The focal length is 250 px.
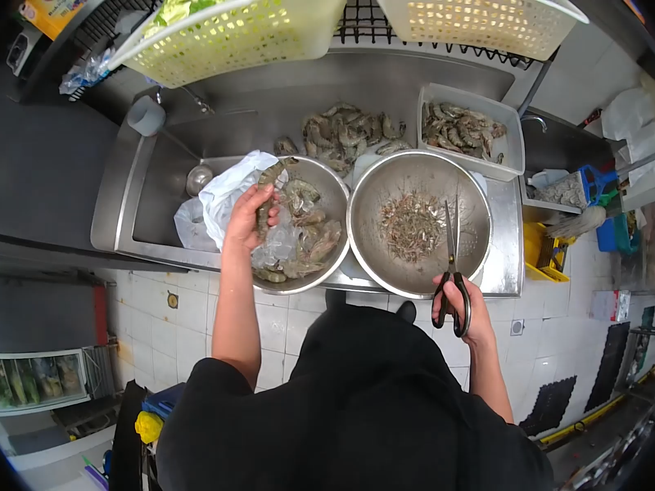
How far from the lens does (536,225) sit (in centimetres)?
106.1

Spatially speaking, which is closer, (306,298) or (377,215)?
(377,215)

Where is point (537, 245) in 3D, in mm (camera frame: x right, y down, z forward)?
(1196, 11, 1061)

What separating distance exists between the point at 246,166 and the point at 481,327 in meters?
0.59

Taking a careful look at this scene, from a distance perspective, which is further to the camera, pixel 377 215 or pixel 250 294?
pixel 377 215

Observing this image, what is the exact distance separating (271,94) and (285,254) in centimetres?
56.4

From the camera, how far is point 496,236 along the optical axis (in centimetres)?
62.3

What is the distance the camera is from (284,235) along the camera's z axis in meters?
0.62

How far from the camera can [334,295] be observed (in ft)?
4.97

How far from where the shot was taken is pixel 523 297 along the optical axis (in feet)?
4.09

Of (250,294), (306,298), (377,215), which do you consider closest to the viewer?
(250,294)

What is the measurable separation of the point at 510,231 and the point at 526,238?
72.2cm

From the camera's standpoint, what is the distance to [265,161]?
1.836ft

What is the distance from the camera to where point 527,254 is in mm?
1065

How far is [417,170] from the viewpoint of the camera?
58.3 centimetres

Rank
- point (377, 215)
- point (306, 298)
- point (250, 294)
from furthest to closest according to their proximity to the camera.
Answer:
point (306, 298) > point (377, 215) > point (250, 294)

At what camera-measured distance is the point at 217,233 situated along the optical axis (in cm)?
56.8

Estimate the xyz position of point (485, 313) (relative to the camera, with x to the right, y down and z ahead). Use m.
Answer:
(0.273, 0.119, 0.360)

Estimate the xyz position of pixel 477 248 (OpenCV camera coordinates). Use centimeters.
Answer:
(35.1, 1.1, 51.5)

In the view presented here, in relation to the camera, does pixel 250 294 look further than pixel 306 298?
No

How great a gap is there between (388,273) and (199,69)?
54.6cm

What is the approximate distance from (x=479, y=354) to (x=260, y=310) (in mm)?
1430

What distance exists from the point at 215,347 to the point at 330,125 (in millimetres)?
668
